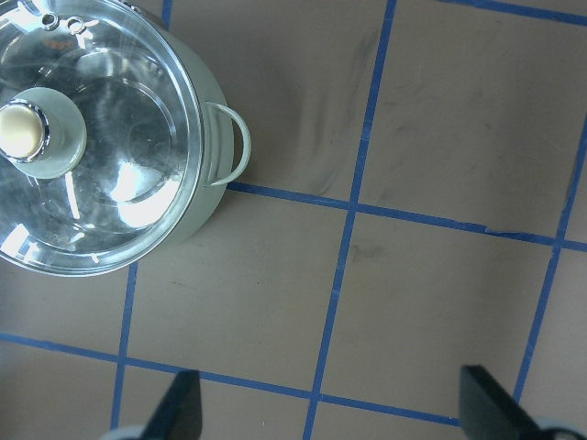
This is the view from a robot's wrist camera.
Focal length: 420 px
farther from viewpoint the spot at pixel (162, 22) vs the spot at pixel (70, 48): The spot at pixel (162, 22)
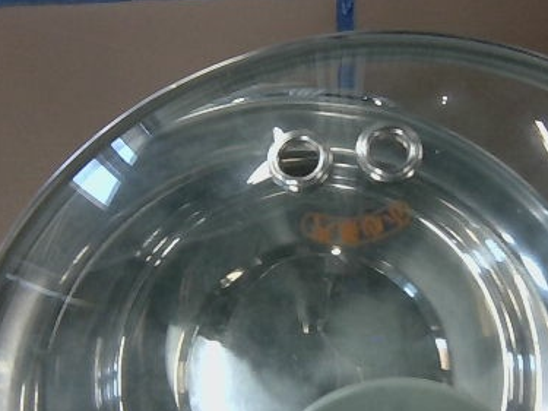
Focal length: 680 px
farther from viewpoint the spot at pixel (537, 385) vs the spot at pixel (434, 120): The spot at pixel (537, 385)
